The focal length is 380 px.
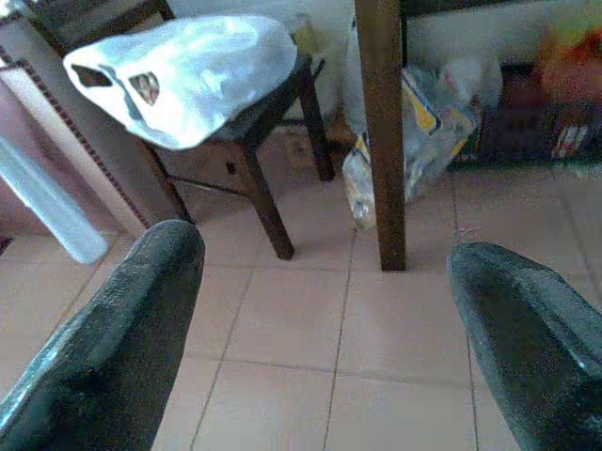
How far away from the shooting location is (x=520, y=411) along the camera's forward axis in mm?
73

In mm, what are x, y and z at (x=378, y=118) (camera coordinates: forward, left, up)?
(640, -125, 179)

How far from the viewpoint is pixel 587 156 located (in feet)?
3.480

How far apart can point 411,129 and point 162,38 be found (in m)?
0.612

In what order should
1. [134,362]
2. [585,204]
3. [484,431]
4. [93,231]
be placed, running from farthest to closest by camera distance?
[93,231] → [585,204] → [484,431] → [134,362]

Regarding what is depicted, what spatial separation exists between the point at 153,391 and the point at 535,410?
0.230 ft

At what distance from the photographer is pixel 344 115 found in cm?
119.9

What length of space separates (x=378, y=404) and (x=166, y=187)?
0.774 metres

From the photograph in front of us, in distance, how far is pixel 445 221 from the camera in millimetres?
1019

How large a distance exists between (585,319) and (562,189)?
114.9cm

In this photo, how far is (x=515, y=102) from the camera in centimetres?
100.2

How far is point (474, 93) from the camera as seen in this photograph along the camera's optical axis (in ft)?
3.358

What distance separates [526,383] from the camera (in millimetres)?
71

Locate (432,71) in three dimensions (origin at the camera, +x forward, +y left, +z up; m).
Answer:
(1.113, -0.375, 0.450)

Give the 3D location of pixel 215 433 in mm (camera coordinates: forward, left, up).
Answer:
(791, 182, -431)

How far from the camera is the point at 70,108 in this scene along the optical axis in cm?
90.3

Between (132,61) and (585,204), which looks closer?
(132,61)

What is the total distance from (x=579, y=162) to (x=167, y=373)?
128.3 cm

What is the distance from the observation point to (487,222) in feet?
3.242

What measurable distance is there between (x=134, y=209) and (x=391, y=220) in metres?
0.736

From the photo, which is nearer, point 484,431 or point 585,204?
point 484,431

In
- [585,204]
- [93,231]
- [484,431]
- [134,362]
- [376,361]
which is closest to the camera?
[134,362]

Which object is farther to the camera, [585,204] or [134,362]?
[585,204]
